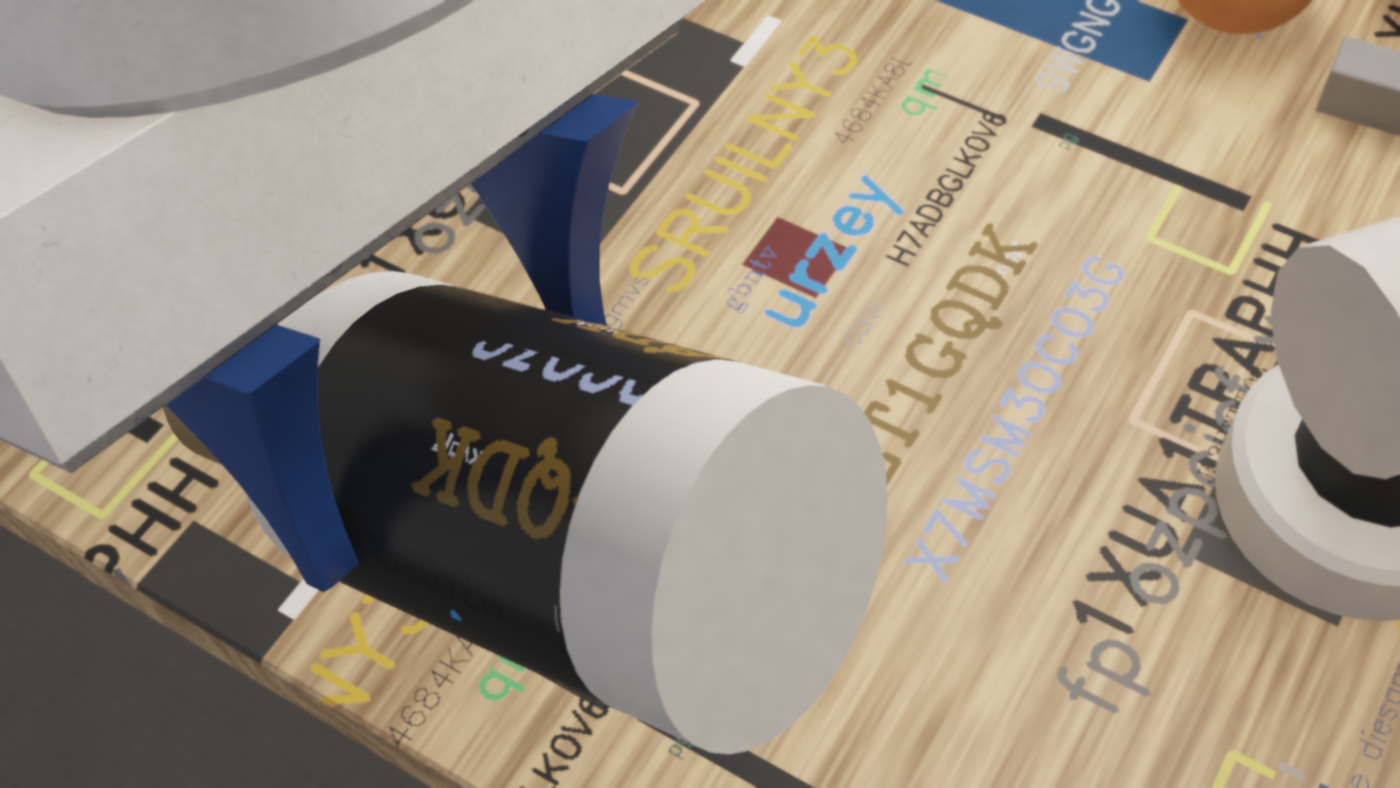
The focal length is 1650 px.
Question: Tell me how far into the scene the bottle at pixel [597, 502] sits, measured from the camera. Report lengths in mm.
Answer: 198mm

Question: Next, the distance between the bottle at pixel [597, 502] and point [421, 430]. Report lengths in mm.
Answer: 33mm

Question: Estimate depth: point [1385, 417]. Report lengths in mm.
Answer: 523mm

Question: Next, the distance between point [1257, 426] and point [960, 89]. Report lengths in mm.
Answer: 233mm

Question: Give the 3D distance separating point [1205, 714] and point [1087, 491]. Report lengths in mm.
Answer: 98mm

